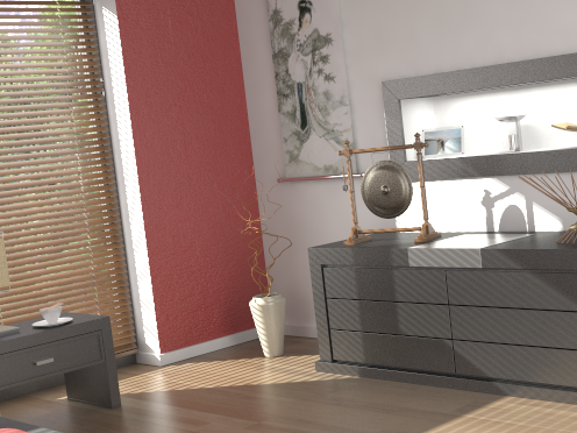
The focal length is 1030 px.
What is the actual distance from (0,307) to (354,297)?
1.78m

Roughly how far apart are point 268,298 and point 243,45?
5.03ft

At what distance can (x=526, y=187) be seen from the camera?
183 inches

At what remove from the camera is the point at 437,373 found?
4.49m

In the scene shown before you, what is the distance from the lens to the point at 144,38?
5.59 m

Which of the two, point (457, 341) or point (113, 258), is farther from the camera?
point (113, 258)

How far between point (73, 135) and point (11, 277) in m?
0.81

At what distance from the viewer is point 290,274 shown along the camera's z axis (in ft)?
19.6

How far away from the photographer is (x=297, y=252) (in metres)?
5.89

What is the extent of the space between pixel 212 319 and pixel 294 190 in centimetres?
86

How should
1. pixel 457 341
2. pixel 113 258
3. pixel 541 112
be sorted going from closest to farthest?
1. pixel 457 341
2. pixel 541 112
3. pixel 113 258

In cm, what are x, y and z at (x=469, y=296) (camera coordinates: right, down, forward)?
(76, 33, 427)

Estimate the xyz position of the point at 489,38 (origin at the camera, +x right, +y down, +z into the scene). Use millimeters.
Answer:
(923, -817, 4696)

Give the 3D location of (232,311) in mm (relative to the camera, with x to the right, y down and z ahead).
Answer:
(-320, 543, 5947)

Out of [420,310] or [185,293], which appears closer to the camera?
[420,310]

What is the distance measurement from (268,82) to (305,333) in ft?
4.74

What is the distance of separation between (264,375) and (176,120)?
1.53 m

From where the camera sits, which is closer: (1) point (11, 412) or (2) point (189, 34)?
(1) point (11, 412)

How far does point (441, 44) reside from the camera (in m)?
4.91

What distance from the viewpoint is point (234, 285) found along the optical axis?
5.96m

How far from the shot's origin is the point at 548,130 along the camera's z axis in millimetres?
4813

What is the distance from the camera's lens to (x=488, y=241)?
173 inches

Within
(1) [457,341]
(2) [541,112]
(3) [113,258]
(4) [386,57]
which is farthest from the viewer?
(3) [113,258]
